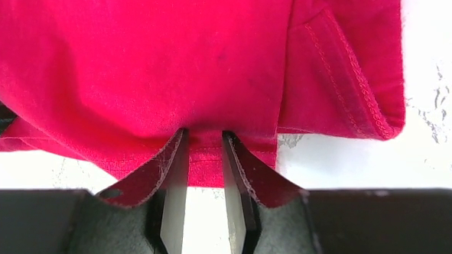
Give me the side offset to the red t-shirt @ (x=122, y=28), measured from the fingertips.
Left 39 millimetres
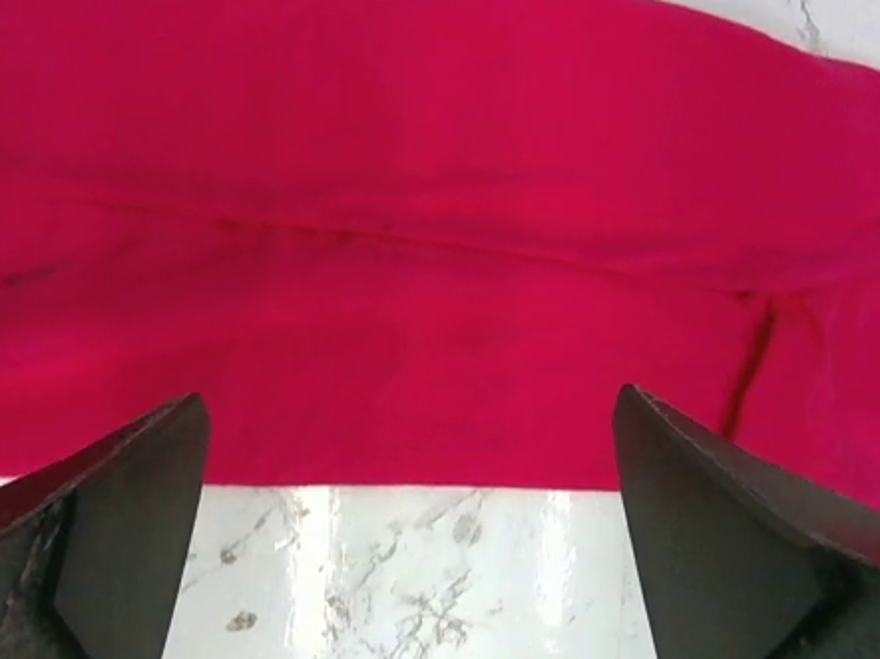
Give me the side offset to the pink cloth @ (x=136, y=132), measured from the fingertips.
Left 91 millimetres
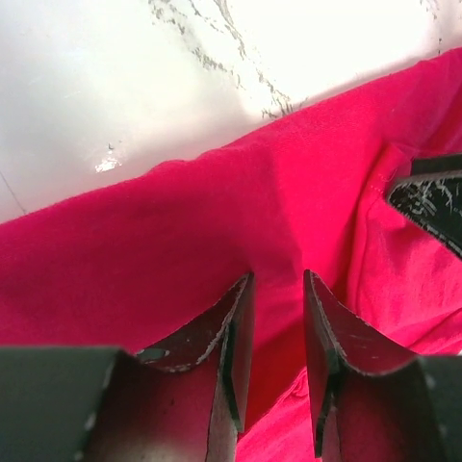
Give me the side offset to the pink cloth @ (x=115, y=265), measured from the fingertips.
Left 46 millimetres
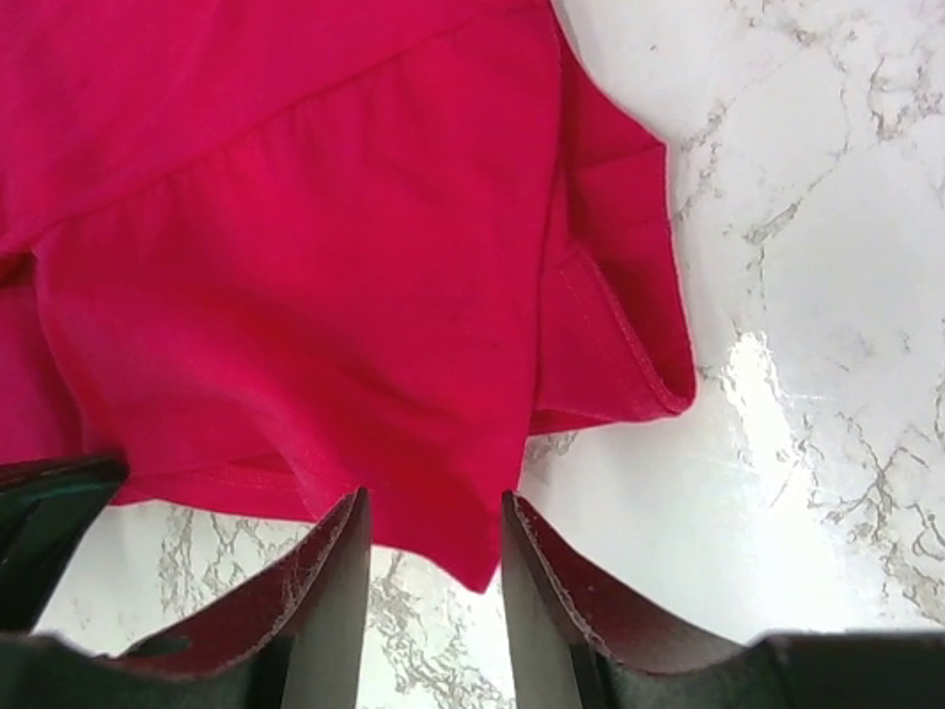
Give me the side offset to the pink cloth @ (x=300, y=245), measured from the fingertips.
Left 44 millimetres
